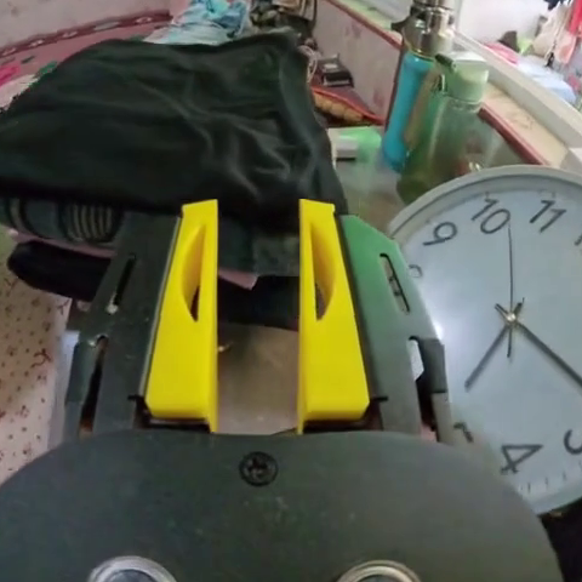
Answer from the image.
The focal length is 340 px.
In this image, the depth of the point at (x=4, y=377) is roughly 452 millimetres.
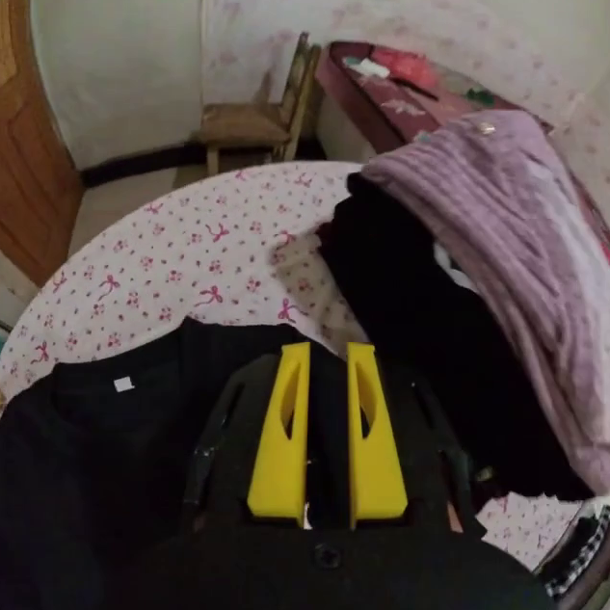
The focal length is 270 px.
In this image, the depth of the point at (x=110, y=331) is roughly 314 millimetres.
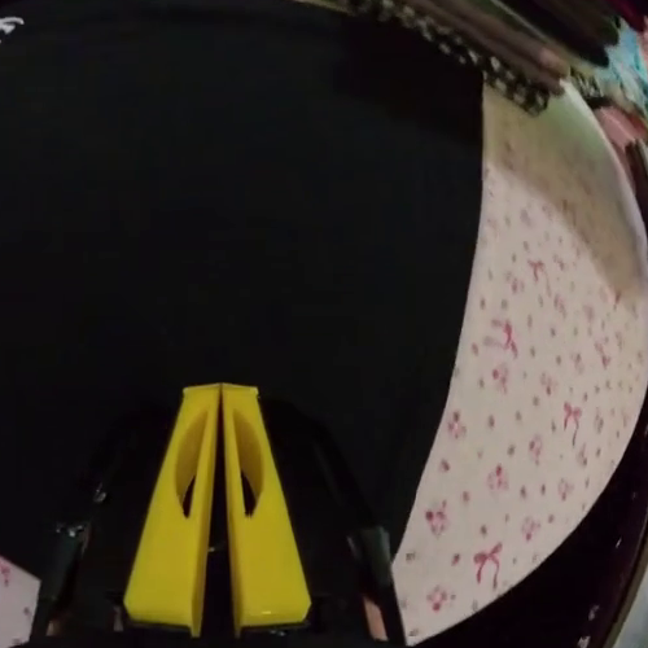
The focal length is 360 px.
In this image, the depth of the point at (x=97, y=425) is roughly 179 millimetres.
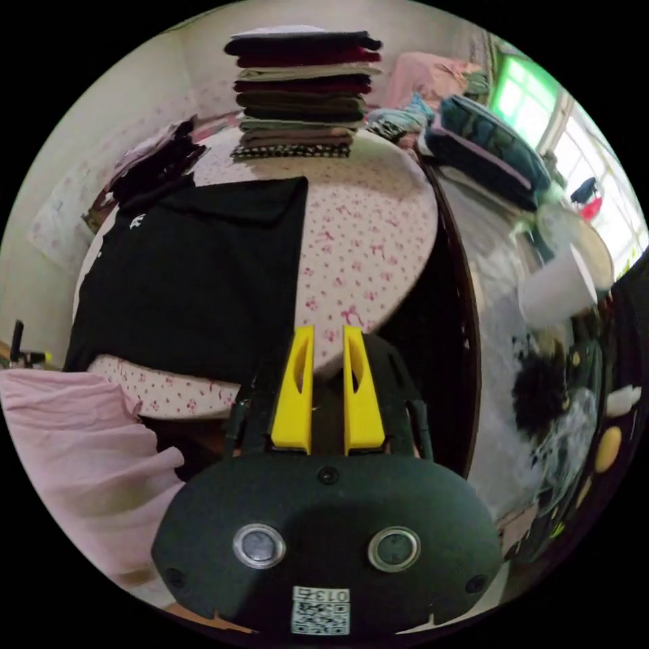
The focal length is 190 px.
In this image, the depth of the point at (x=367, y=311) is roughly 323 millimetres.
